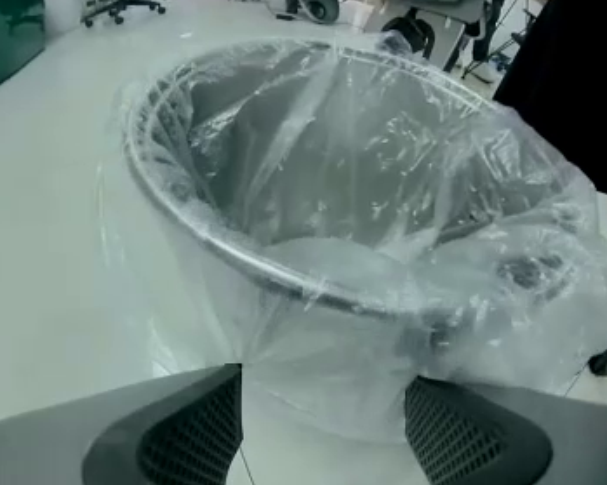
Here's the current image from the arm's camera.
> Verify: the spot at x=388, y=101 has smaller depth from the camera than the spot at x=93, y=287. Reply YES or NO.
YES.
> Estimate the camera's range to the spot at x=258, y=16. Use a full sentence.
Along the camera's viewing axis, the spot at x=258, y=16 is 1651 millimeters out.
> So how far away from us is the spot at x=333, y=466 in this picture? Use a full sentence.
Relative to the camera, the spot at x=333, y=466 sits at a depth of 253 millimeters.
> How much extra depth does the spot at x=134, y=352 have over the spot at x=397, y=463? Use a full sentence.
From the camera, the spot at x=134, y=352 is more distant than the spot at x=397, y=463 by 49 millimeters.
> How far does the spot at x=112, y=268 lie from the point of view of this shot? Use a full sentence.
The estimated depth of the spot at x=112, y=268 from the camera is 370 millimeters.
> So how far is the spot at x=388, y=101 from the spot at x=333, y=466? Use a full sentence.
A straight line from the spot at x=388, y=101 to the spot at x=333, y=466 would be 395 millimeters long.
